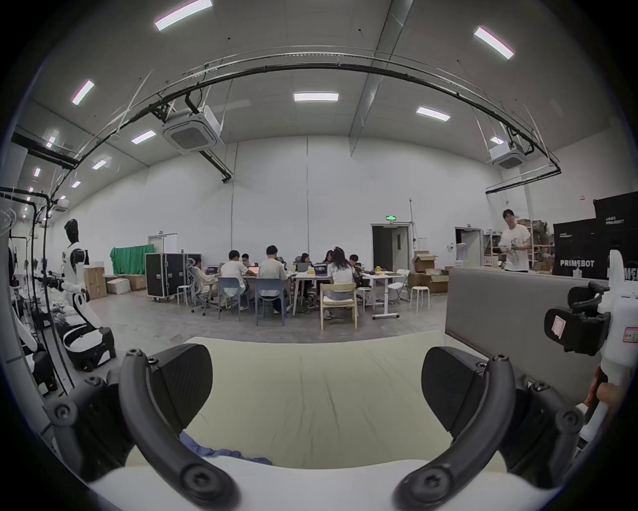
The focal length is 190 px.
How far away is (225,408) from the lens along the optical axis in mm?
563

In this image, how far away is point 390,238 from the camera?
7.050 metres

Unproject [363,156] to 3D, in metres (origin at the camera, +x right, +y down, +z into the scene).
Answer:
(1.596, -3.661, 6.180)

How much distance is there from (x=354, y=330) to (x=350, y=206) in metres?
4.477

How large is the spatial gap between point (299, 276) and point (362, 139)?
5.843 m

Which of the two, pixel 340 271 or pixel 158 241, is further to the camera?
pixel 158 241

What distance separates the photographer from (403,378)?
0.761 meters

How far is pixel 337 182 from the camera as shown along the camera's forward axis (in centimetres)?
613.6

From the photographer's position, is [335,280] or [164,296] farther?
[164,296]

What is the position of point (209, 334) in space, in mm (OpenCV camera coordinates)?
(-1657, 1177, 2394)

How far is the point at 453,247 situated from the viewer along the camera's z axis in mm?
6397

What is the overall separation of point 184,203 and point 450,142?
35.842 feet

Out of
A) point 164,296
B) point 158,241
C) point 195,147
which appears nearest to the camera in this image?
point 195,147

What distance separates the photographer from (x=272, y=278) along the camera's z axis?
2.942 m

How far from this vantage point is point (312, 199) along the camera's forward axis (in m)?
6.095

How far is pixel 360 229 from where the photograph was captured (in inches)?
243.07

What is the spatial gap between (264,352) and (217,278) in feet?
9.894

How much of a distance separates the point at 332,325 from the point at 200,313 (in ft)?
8.918

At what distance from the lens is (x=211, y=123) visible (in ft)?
7.734

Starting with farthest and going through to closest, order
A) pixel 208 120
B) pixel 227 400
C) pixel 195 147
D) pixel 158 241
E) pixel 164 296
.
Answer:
pixel 158 241
pixel 164 296
pixel 195 147
pixel 208 120
pixel 227 400

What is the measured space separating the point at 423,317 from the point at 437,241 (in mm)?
4624

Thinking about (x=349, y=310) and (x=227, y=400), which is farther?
(x=349, y=310)

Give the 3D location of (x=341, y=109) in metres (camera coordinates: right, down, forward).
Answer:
(0.692, -4.530, 4.676)
